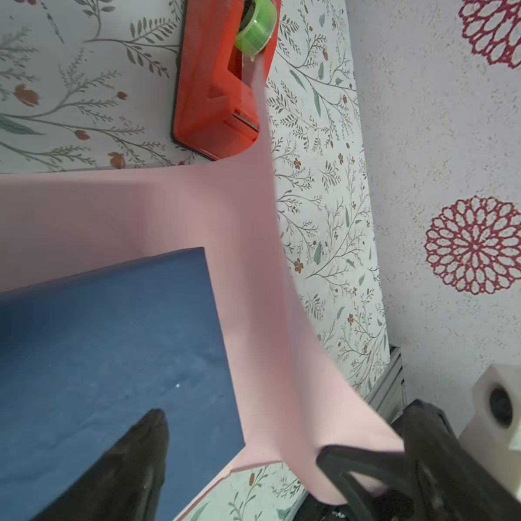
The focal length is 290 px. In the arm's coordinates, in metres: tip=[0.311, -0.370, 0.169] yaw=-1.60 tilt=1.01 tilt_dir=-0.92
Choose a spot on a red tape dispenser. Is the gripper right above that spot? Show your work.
Red tape dispenser: at (230, 28)
Spot straight below the gripper: (147, 375)
Gap right in the image ~ 0.061 m
Gap up in the image ~ 0.230 m
Image right, in the arm's axes = (cos(yaw), sin(yaw)) = (cos(-1.60), sin(-1.60)) = (-0.029, -1.000)
Image up, in the arm's axes = (-sin(yaw), cos(yaw)) = (1.000, -0.029)
Move = gap right * image right + gap up * image up = 0.061 * (-0.029, -1.000) + 0.230 * (1.000, -0.029) = (0.228, -0.068) m
New position = tip + move = (0.311, -0.370) + (0.228, -0.068) = (0.539, -0.438) m
Length of the move = sqrt(0.228**2 + (-0.068)**2) = 0.238 m
Lined up (within 0.02 m)? 0.238 >= 0.02, so no
